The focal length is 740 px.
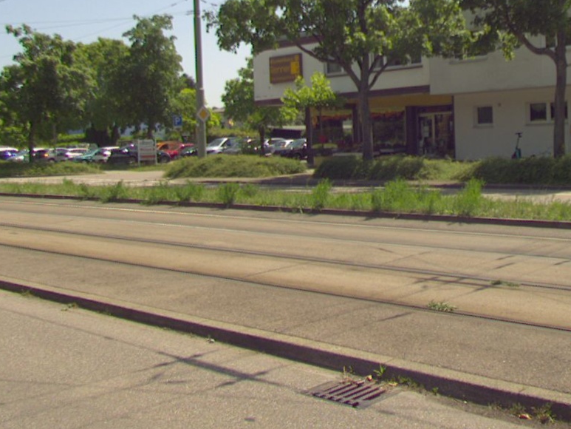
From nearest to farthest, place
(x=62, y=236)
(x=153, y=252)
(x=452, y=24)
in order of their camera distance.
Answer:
(x=153, y=252)
(x=62, y=236)
(x=452, y=24)

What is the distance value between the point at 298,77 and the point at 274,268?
30628 millimetres

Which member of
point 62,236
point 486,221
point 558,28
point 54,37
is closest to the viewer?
point 486,221

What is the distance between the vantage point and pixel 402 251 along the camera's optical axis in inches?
381

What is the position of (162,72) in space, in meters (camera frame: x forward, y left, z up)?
(47.34, 7.76, 8.87)

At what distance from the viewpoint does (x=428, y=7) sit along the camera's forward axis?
2827cm

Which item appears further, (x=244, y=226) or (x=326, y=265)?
(x=244, y=226)

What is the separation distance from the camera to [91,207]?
19.2 meters

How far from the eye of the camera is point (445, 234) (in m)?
11.0

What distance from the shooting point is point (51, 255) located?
10980 millimetres

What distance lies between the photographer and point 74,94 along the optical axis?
164 feet

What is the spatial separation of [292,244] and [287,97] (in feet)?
80.1

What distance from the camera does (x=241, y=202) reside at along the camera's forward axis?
1639cm

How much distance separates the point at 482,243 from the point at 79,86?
39.2 meters

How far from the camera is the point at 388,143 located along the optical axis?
37.5 metres

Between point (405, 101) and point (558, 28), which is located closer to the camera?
point (558, 28)

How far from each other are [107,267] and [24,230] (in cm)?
599

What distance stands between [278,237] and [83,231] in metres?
4.17

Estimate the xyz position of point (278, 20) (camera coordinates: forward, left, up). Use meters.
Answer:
(26.89, 0.22, 6.97)

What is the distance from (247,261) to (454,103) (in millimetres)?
26584

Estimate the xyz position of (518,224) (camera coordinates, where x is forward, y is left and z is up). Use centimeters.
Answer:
(1146, -369, -16)

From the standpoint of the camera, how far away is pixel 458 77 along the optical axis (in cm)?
3165

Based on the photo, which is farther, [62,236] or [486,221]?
[62,236]
